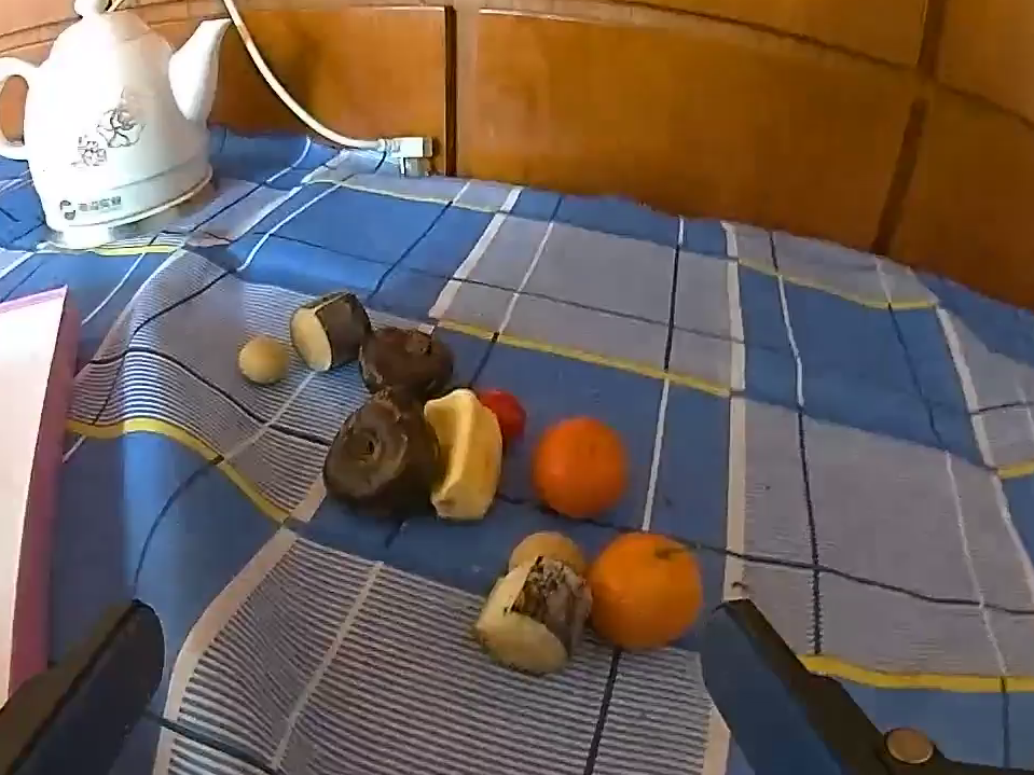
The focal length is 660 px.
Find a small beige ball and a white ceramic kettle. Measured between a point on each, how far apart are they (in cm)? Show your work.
Small beige ball: pixel (542, 547), depth: about 22.8 cm
White ceramic kettle: pixel (118, 142), depth: about 41.4 cm
Offset across the image: about 35.8 cm
Depth offset = 41.4 - 22.8 = 18.6 cm
Total distance = sqrt(offset across the image^2 + depth offset^2) = sqrt(35.8^2 + 18.6^2) = 40.3 cm
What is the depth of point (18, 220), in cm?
50.5
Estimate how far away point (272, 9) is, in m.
0.51
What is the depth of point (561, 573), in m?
0.20
